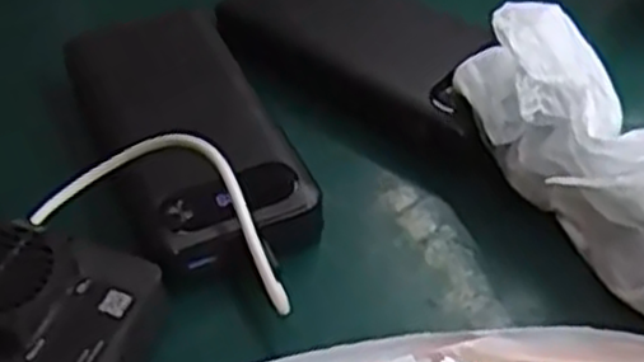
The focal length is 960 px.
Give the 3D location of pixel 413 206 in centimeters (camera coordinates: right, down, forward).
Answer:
(3.8, 1.1, 41.0)

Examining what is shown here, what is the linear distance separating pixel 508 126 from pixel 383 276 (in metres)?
0.078

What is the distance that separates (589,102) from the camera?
1.179 ft

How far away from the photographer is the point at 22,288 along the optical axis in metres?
0.324

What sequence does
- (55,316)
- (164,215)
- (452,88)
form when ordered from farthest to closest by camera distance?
(452,88)
(164,215)
(55,316)

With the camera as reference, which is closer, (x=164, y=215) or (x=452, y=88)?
(x=164, y=215)

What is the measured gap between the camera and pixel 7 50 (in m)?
0.940

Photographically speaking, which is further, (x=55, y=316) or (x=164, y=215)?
(x=164, y=215)

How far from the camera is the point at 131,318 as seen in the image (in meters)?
0.339

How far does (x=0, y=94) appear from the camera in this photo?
997 millimetres

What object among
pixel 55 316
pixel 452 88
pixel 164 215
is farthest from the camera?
pixel 452 88

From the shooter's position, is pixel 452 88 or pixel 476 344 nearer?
pixel 476 344

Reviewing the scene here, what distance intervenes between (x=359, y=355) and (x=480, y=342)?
4.4cm

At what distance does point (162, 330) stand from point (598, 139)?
0.566ft

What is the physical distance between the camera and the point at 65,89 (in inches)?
40.92

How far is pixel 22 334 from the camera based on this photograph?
0.323 m

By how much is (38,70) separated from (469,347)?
75.1cm

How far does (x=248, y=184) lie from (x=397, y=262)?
68mm

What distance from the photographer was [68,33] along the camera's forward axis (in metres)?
0.968

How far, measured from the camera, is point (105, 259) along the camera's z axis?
0.349m

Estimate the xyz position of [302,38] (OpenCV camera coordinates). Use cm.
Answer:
(-1.0, -7.4, 49.3)

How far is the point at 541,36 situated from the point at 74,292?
20.2cm

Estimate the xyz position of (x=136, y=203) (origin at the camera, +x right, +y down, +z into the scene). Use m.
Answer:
(-0.074, 0.009, 0.381)
